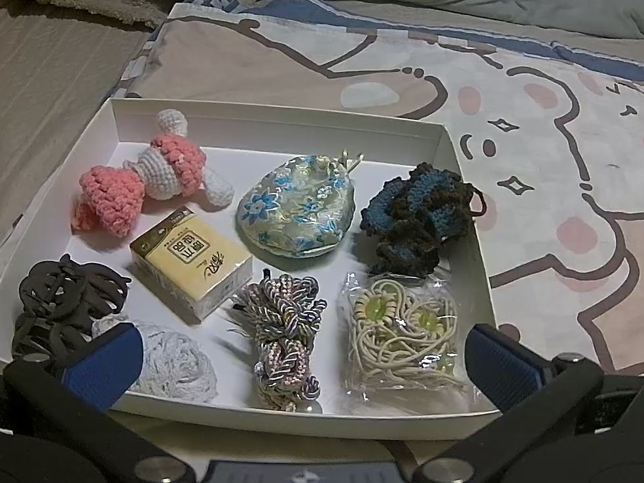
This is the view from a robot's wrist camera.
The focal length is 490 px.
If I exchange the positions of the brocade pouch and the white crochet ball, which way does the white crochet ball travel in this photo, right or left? Right.
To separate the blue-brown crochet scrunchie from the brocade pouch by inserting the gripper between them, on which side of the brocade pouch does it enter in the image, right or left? Right.
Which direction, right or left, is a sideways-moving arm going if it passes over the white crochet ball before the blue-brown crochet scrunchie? Right.
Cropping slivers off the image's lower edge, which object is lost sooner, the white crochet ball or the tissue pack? The white crochet ball.
